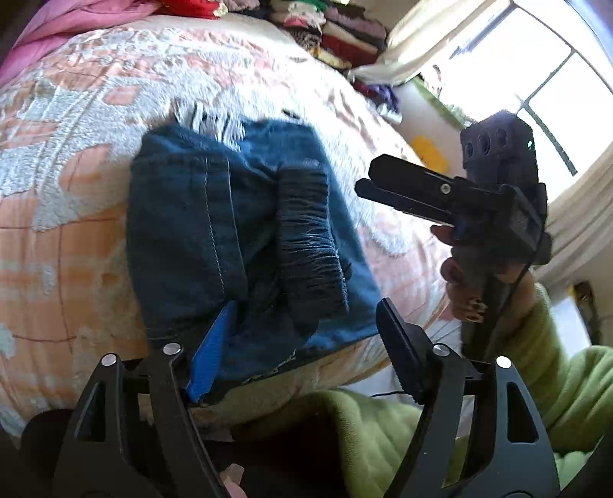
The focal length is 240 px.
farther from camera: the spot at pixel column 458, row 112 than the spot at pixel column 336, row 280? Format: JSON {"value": true}
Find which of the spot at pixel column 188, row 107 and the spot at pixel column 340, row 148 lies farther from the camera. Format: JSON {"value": "spot at pixel column 340, row 148"}
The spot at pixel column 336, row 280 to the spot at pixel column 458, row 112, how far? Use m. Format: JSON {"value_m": 1.933}
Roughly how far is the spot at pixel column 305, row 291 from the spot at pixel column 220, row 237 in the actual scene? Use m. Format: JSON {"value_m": 0.052}
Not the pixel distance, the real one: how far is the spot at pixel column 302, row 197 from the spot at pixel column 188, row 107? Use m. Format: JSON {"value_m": 0.115}
